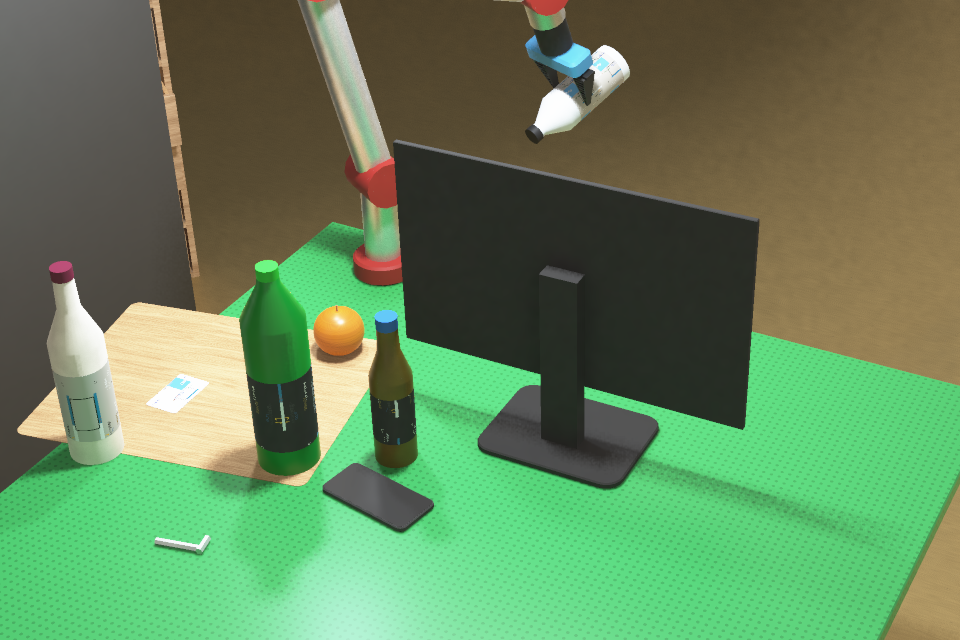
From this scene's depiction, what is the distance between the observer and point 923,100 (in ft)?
15.135

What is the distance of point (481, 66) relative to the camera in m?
4.900

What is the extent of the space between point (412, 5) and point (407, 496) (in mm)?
3360

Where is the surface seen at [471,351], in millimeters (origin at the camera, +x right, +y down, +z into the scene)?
(-12, 44, 2305)

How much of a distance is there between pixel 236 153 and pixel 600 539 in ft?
8.537

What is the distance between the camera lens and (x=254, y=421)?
7.312 feet

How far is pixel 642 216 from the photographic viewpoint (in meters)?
2.049

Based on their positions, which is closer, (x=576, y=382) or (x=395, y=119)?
(x=576, y=382)

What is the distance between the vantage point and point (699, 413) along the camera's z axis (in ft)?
7.106

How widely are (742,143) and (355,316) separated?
86.96 inches

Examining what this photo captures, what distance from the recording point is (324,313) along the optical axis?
2468 mm

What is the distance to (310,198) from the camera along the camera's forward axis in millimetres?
4252

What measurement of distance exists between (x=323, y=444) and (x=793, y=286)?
1.806 metres

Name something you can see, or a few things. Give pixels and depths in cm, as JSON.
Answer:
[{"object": "phone", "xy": [378, 497], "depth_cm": 219.6}, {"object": "card", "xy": [177, 393], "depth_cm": 242.2}]

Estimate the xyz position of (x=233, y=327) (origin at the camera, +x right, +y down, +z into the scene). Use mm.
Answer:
(-386, 12, 2568)

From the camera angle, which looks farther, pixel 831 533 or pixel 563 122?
pixel 563 122

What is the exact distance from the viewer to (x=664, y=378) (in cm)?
216.4

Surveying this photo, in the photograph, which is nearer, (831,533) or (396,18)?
(831,533)
